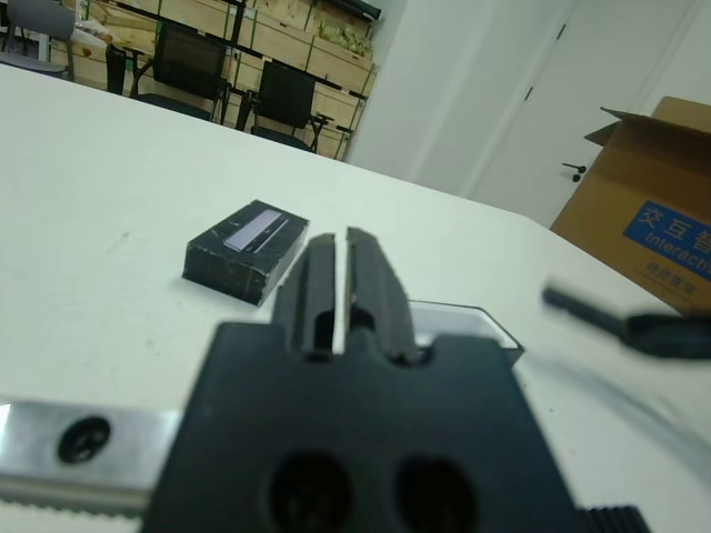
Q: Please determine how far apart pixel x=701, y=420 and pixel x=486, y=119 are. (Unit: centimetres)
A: Straight line: 187.3 cm.
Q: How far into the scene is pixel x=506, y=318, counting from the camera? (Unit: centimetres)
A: It's about 24.9 cm away.
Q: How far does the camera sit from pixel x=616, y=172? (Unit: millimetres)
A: 1028 mm.
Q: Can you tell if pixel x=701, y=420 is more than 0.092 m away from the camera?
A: Yes.
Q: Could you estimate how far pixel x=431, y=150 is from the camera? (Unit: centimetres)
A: 182.4 cm from the camera.
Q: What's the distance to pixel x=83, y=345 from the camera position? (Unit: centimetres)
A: Approximately 11.4 cm.
